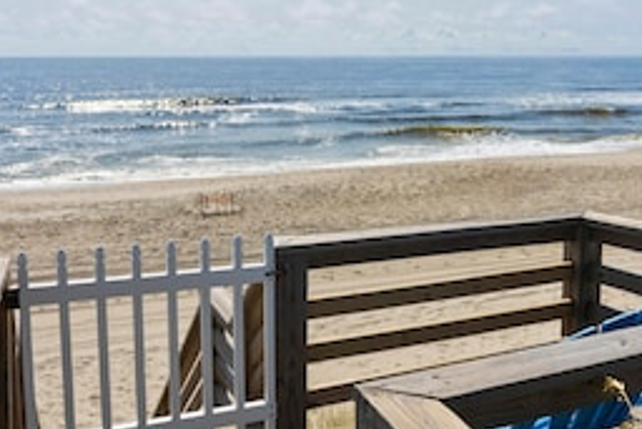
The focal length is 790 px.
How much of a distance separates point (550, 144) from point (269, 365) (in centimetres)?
2647

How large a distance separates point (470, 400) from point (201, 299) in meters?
2.47

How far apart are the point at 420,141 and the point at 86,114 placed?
20590mm

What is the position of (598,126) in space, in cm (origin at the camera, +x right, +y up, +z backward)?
(1225, 387, -3366)

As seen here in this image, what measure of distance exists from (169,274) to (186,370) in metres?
1.71

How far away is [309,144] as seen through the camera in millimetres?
29433

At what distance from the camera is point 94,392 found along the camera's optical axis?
7426 millimetres

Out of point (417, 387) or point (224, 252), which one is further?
point (224, 252)

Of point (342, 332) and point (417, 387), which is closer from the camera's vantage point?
point (417, 387)

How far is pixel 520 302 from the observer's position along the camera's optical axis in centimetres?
926

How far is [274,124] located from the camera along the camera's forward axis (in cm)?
3710

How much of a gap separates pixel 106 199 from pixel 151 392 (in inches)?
415

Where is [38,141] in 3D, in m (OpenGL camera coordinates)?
(-10.43, 2.75, -30.80)

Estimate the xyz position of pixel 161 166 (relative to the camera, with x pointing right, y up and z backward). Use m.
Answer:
(-4.66, 1.44, -24.16)

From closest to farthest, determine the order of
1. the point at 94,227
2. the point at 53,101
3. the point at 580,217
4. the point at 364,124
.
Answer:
the point at 580,217 → the point at 94,227 → the point at 364,124 → the point at 53,101

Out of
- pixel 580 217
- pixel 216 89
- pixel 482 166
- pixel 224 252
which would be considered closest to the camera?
pixel 580 217

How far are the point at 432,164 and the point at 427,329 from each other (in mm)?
19019

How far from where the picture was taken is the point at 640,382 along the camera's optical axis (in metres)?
1.55

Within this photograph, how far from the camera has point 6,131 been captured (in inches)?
1349

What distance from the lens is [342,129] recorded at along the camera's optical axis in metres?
34.1

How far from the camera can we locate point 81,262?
12.0 m

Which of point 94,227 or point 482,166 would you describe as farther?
point 482,166

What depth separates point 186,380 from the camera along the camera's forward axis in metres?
5.22
